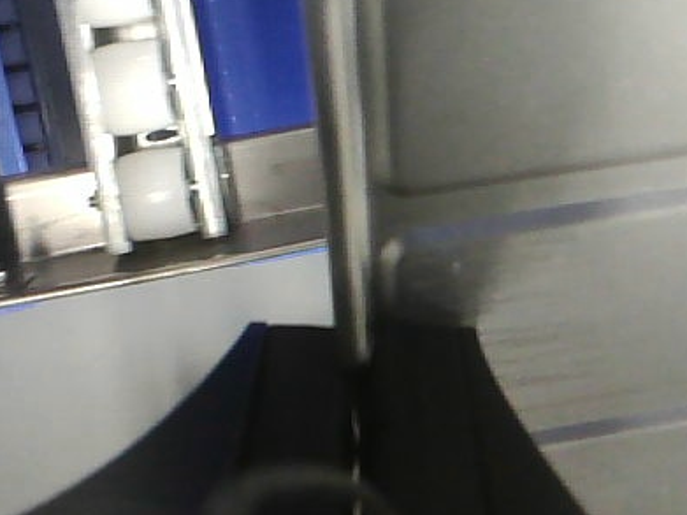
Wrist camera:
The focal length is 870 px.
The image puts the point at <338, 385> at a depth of 102 mm.
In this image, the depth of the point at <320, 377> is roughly 103 mm.
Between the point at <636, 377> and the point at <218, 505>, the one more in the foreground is the point at <218, 505>.
